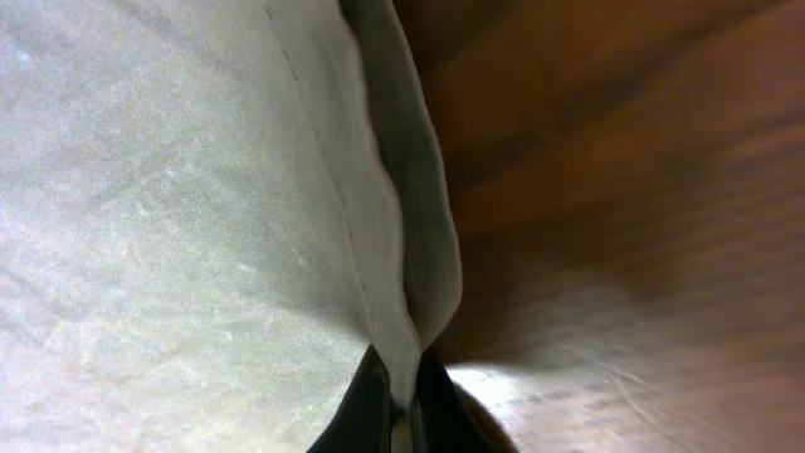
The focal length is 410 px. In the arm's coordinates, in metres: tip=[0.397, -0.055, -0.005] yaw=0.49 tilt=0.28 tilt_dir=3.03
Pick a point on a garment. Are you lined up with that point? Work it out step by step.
Garment: at (210, 276)
Going straight down, the gripper lands at: (400, 368)
Error right in the picture ≈ -0.047 m
Error up in the picture ≈ 0.020 m
Picture right, in the arm's axes = (cos(yaw), sin(yaw)) = (cos(0.49), sin(0.49)) = (0.882, 0.471)
Picture up, in the arm's axes = (-sin(yaw), cos(yaw)) = (-0.471, 0.882)
Move = error right × picture right + error up × picture up = -0.047 × (0.882, 0.471) + 0.020 × (-0.471, 0.882) = (-0.051, -0.004) m
Goal = tip + move = (0.397, -0.055) + (-0.051, -0.004) = (0.346, -0.059) m
Length of the move = √((-0.051)² + (-0.004)²) = 0.051 m
Lined up (within 0.02 m)? 0.051 ≥ 0.02, so no
